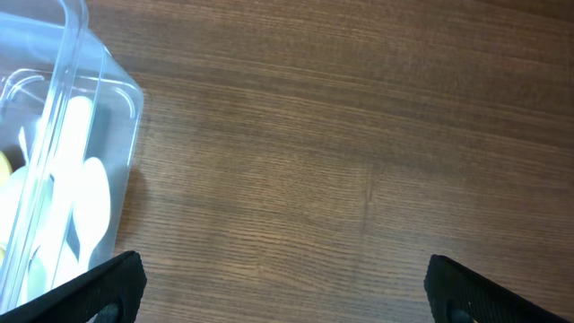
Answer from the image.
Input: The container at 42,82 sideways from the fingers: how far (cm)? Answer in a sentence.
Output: The sideways correction needed to align the end effector with the container at 42,82 is 19.1 cm left.
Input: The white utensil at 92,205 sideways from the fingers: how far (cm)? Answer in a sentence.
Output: The sideways correction needed to align the end effector with the white utensil at 92,205 is 13.2 cm left.
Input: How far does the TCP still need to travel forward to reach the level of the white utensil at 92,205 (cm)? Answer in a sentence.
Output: The gripper's remaining advance to be level with the white utensil at 92,205 is 9.5 cm.
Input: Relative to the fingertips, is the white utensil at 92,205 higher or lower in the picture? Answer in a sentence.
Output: The white utensil at 92,205 is higher in the picture.
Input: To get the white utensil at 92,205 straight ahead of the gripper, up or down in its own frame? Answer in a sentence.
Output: In the tool frame, pointing straight at the white utensil at 92,205 requires the gripper to move down.
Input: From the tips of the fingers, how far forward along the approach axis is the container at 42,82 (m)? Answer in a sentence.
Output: Looking down the gripper's axis, the fingertips are behind the container at 42,82 by 0.159 m.
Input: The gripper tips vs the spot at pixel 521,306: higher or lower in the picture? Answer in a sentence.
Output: The gripper tips are higher in the picture.
